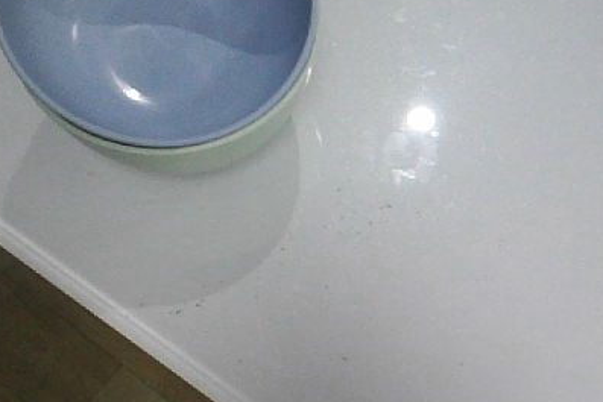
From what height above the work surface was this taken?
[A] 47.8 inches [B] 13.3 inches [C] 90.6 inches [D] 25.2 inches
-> B
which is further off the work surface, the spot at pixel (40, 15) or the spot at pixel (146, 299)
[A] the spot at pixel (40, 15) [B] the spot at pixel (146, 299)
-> A
